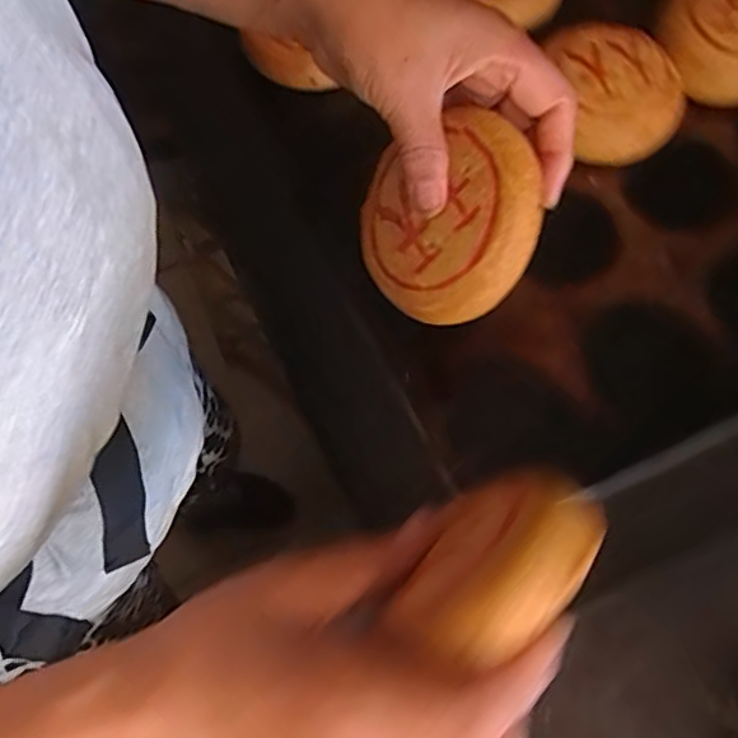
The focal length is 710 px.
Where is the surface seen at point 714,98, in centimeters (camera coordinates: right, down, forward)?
(24.1, -18.8, 52.8)

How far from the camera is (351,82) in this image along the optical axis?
1.089 ft

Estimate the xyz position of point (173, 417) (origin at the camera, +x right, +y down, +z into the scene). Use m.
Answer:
(-0.137, 0.035, 0.487)

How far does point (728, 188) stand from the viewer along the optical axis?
496mm

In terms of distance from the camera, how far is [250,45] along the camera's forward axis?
1.676 feet

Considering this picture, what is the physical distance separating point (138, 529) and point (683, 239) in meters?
0.41

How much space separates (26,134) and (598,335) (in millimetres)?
334

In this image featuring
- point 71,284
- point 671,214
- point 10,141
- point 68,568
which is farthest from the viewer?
point 671,214

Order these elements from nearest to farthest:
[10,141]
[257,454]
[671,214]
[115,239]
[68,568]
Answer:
[10,141]
[115,239]
[68,568]
[671,214]
[257,454]

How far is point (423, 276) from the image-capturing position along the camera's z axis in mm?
358

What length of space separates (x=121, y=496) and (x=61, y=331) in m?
0.17

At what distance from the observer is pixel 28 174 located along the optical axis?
0.26 m

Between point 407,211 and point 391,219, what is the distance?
0.02 metres

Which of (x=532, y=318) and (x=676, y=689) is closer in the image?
(x=532, y=318)

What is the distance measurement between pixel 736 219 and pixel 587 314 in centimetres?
13.1

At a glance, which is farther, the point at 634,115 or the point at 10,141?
the point at 634,115

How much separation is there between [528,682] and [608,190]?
371mm

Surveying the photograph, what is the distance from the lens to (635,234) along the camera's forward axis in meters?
0.49

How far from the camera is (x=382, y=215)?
0.38m

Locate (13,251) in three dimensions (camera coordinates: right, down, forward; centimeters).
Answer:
(-12.8, -4.2, 25.1)

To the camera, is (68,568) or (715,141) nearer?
(68,568)

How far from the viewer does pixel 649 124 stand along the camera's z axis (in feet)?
1.60

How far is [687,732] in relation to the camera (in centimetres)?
53.2
